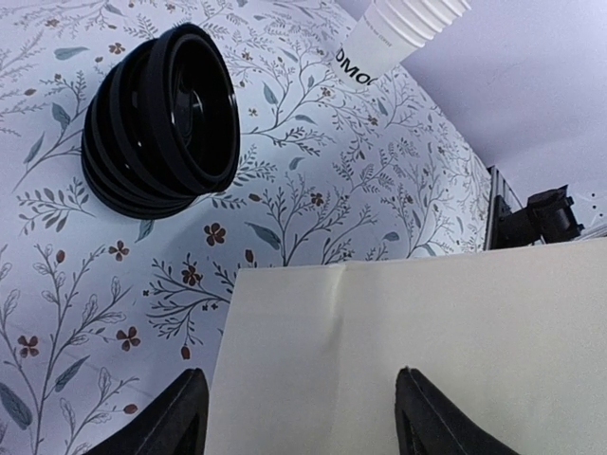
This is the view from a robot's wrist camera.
Query: Find the depth of the cream paper bag at (503, 327). Give it in metres.
Result: 0.087 meters
Query: left or right to line up w/ the cream paper bag at (503, 327)?
Result: Right
Query: For the hand to aim right at the cream paper bag at (503, 327), up or down according to its camera?
Result: Up
